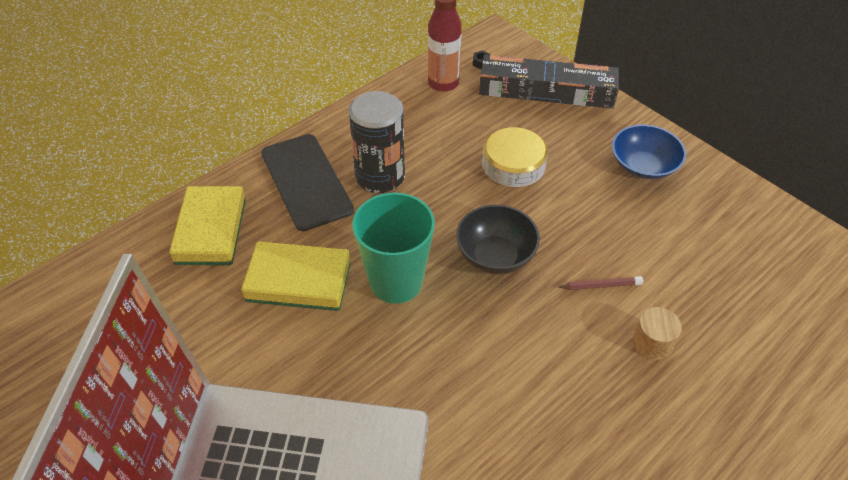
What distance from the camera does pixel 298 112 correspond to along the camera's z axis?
2438mm

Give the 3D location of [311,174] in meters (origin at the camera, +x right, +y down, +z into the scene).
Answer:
(-0.148, -0.086, 1.018)

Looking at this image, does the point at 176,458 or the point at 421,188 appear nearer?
the point at 176,458

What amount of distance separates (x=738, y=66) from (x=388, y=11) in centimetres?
172.6

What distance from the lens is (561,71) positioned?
1.108 m

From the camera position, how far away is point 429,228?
0.850m

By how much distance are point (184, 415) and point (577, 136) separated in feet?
2.076

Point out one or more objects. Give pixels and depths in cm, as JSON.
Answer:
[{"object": "bottle", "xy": [444, 46], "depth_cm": 107.5}, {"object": "phone", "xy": [307, 182], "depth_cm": 100.9}]

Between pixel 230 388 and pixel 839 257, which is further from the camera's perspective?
pixel 839 257

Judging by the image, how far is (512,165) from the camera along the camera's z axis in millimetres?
991

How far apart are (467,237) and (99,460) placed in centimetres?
48.4

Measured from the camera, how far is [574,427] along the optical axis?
799 millimetres

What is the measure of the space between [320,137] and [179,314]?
32.5 cm

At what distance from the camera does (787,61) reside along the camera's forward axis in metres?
1.202

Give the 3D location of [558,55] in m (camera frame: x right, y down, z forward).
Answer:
(0.207, -0.284, 1.191)

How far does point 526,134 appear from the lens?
1028 millimetres

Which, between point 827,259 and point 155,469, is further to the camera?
point 827,259

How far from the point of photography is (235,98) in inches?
97.65
